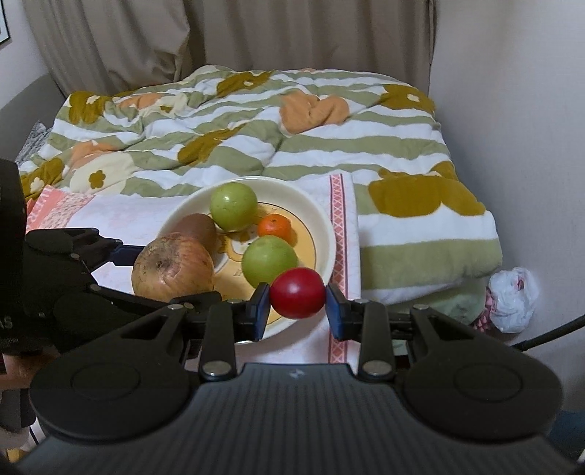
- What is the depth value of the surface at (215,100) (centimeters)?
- Relative to the camera, the surface at (215,100) sits at a depth of 97.0 cm.
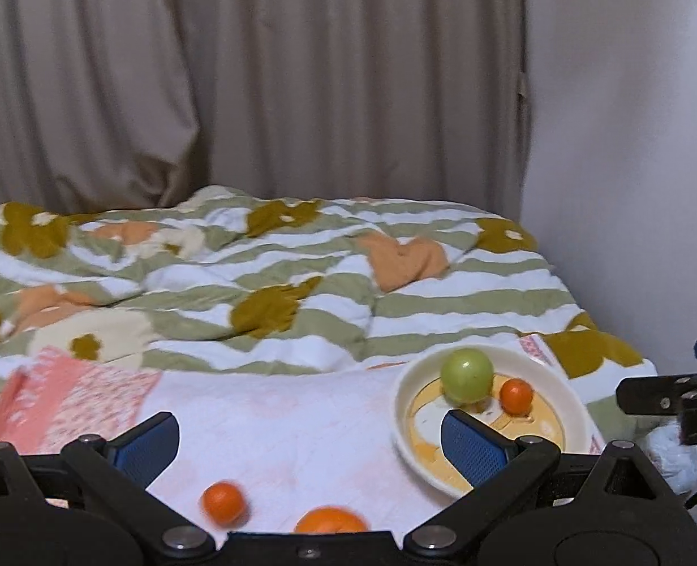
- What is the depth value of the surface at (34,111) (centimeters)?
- Relative to the camera, the surface at (34,111) sits at a depth of 106.8 cm.
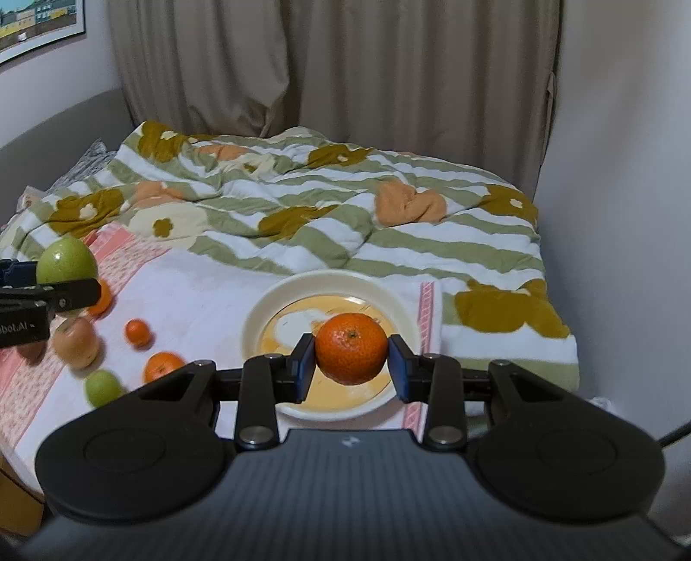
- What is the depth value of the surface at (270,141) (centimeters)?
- Relative to the camera, the surface at (270,141) sits at a depth of 128.9 cm.
